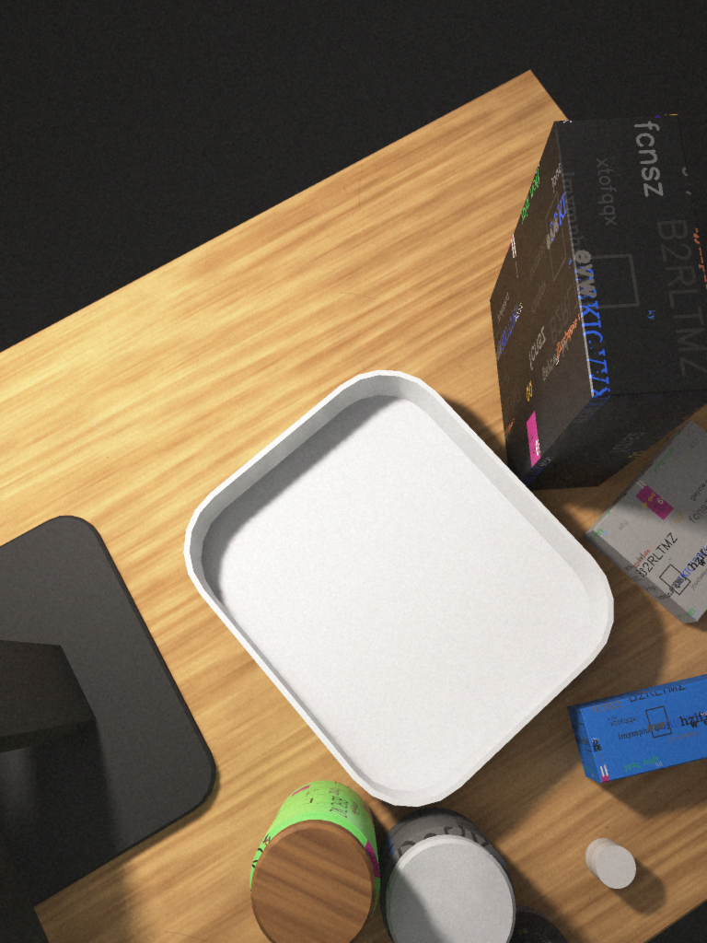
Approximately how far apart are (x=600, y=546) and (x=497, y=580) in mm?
75

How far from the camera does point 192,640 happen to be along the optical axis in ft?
1.873

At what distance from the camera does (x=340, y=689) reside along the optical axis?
56.0 cm

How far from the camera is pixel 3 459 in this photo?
60.1 cm

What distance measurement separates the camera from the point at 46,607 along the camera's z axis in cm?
56.7

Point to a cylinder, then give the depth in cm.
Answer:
(610, 863), 51.4 cm

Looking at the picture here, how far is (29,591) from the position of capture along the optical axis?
56.9cm

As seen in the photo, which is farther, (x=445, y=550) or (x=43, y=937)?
(x=445, y=550)

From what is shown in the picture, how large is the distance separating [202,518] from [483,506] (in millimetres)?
196

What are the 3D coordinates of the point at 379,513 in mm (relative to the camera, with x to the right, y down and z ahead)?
(19, 30, 588)

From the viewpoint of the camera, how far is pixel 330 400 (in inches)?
22.17

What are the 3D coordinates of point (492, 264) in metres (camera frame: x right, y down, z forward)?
(0.106, -0.158, 0.636)

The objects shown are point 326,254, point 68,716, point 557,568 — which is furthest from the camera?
point 326,254

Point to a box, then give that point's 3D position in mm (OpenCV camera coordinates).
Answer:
(664, 526), at (209, 37, 560)

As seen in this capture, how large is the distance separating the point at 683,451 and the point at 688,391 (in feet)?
0.646

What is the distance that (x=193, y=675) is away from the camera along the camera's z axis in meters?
0.566

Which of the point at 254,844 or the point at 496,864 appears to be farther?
the point at 254,844

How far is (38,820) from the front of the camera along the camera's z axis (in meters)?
0.535

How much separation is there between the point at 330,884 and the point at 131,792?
195mm
